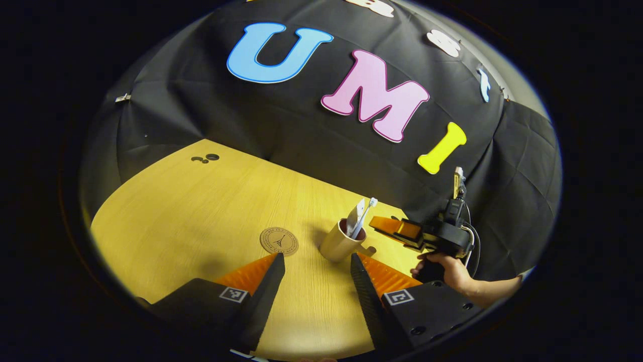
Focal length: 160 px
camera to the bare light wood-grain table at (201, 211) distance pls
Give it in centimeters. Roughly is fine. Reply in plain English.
The camera is 29 cm from the bare light wood-grain table at (201, 211).
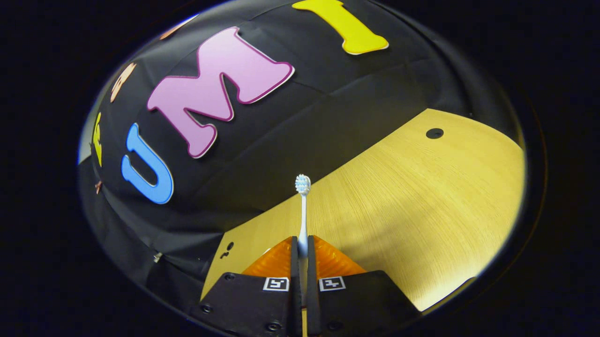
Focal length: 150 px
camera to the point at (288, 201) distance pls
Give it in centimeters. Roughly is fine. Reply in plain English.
The camera is 50 cm from the point at (288, 201).
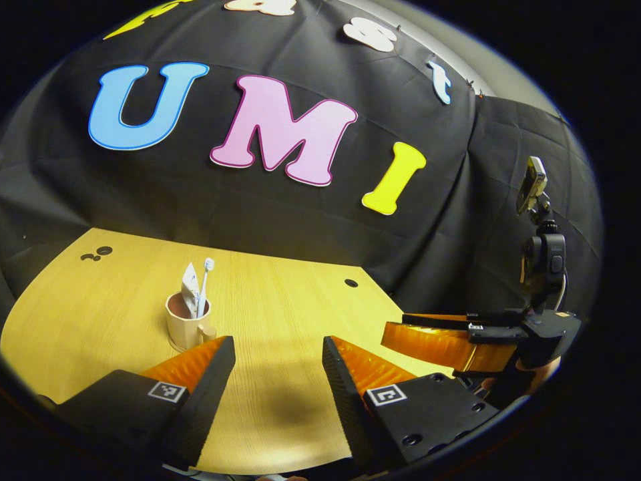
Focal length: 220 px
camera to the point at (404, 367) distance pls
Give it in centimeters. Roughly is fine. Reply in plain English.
The camera is 41 cm from the point at (404, 367).
